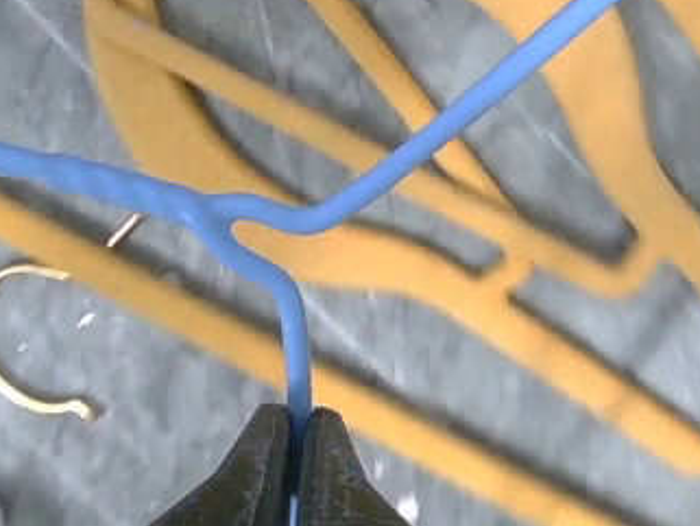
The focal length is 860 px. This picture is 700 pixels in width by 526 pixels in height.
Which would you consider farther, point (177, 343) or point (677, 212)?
point (177, 343)

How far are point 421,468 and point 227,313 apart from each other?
71mm

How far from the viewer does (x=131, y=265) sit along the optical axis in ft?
0.782

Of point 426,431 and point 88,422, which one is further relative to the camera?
point 88,422

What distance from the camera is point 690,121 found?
20.2cm

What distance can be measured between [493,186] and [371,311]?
47mm

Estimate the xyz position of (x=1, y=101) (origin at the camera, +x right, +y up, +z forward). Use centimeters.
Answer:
(-9.5, 4.4, 23.4)

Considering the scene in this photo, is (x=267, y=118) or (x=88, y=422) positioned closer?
(x=267, y=118)

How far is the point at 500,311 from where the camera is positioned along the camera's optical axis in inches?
8.71

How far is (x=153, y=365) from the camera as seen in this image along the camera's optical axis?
0.250 m

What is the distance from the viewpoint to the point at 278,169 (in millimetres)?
224

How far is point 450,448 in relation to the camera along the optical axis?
235 millimetres

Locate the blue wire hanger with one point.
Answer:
(203, 204)

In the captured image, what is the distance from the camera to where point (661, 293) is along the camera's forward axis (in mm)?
214

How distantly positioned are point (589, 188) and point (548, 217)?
0.012 meters

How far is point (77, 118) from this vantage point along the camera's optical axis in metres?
0.231

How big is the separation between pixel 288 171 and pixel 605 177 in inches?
3.10

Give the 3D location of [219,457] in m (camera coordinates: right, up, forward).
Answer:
(-0.040, -0.059, 0.255)
